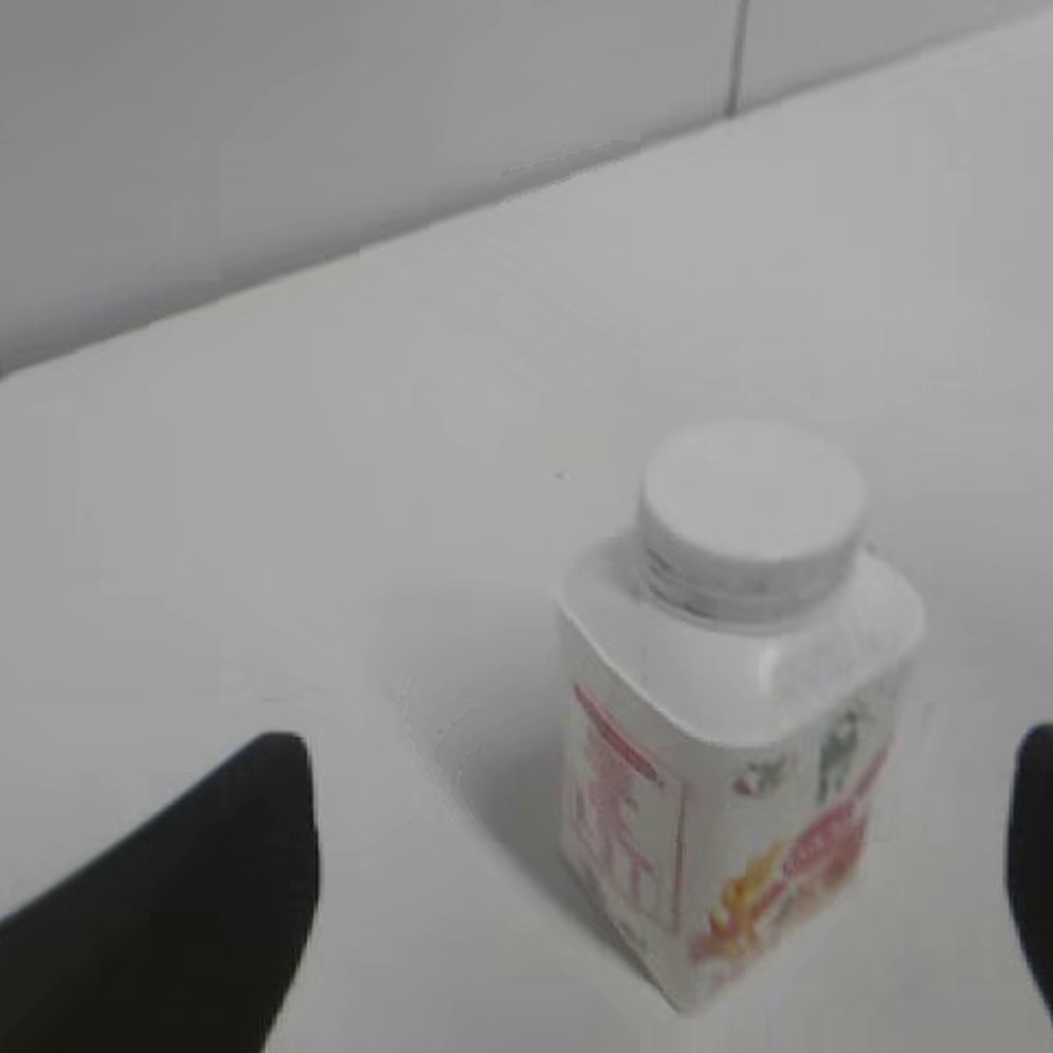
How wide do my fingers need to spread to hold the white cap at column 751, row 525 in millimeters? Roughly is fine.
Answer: 36
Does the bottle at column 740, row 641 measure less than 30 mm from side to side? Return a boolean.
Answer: False
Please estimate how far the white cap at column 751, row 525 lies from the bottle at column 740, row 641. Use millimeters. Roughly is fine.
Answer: 20
